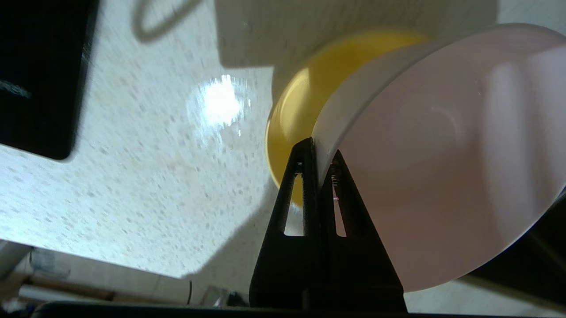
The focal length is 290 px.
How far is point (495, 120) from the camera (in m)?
0.158
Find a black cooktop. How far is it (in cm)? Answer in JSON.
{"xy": [46, 27], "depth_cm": 16.0}
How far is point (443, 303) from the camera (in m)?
0.359
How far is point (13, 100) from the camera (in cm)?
17.7
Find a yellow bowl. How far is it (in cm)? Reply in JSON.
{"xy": [313, 84], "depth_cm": 19.6}
